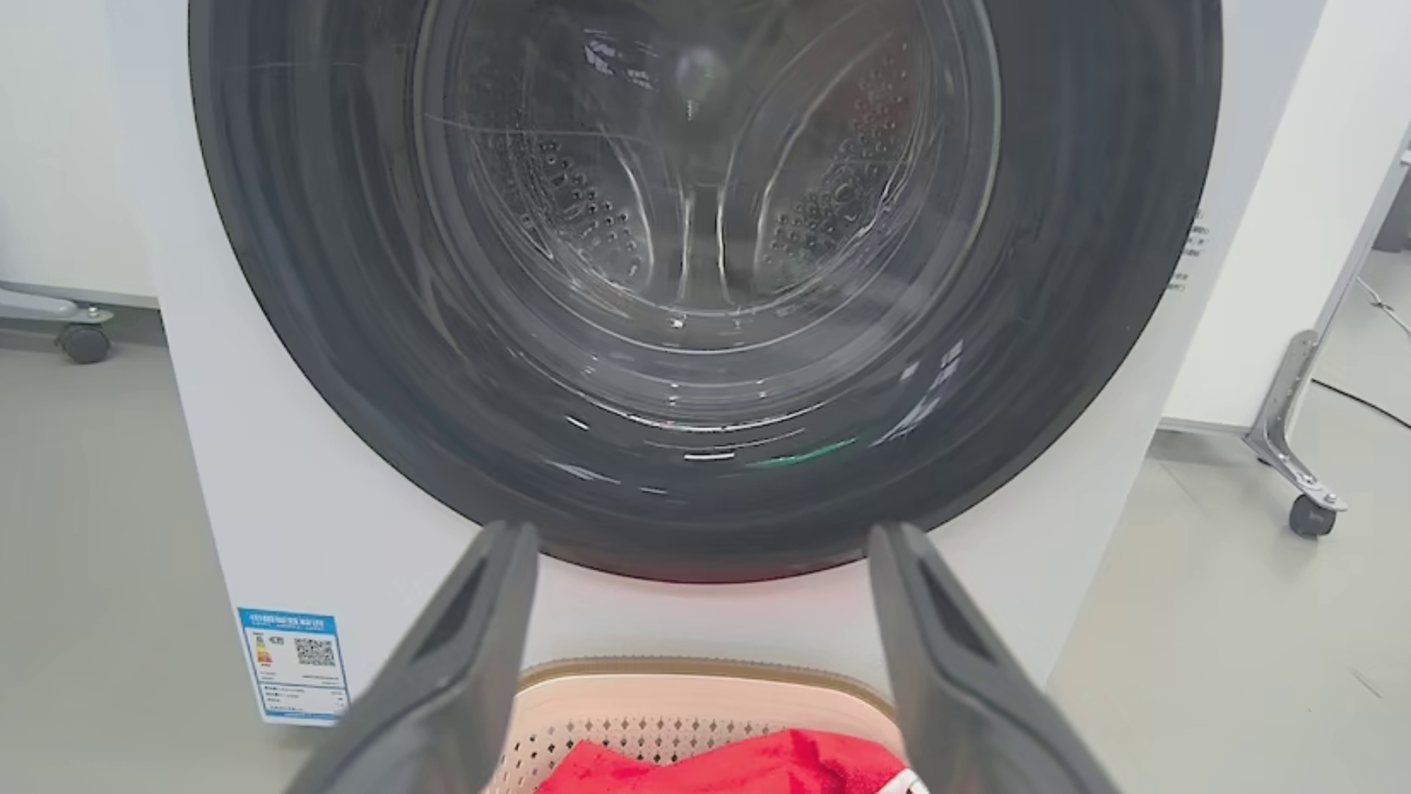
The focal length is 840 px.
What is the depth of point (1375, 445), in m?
1.410
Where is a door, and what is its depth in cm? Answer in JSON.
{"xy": [702, 151], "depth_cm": 44.7}
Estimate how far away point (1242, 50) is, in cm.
39.2
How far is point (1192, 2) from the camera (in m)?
0.343
